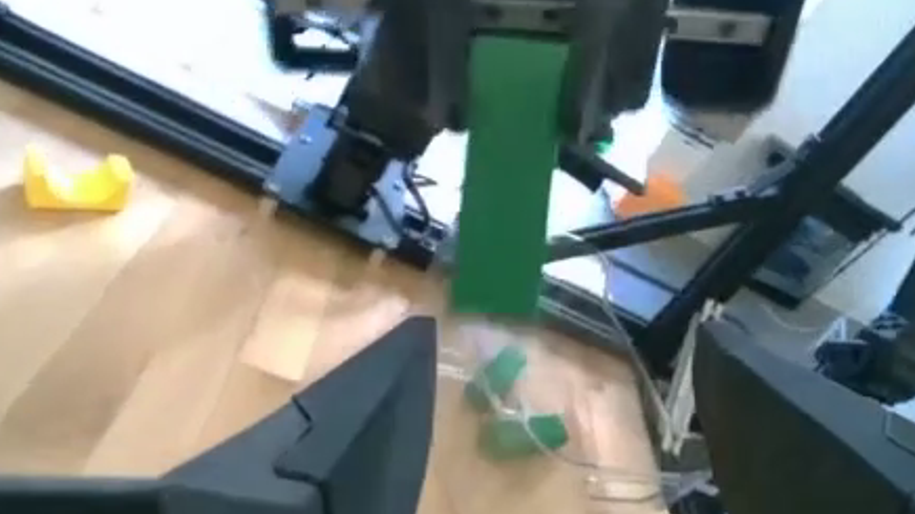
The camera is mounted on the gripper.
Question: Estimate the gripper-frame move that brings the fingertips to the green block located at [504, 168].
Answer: 9mm left, 5mm up and 89mm forward

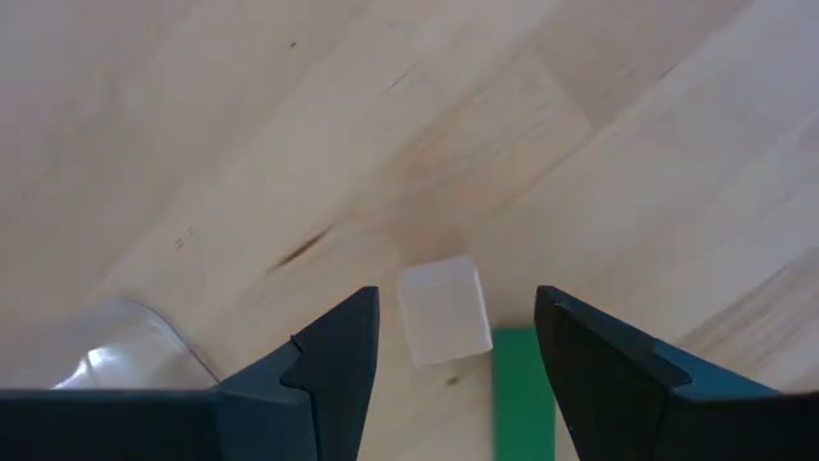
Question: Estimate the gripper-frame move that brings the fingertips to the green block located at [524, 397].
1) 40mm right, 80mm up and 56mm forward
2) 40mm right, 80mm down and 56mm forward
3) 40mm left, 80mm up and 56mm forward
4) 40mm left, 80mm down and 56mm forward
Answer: 2) 40mm right, 80mm down and 56mm forward

